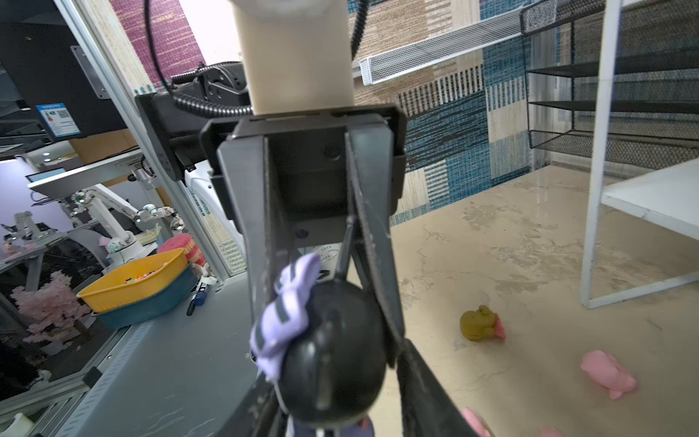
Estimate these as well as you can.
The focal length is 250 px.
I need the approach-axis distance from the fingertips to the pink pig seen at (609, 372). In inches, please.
Roughly 3.4 in.
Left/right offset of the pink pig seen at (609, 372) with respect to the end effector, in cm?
26.1 cm right or so.
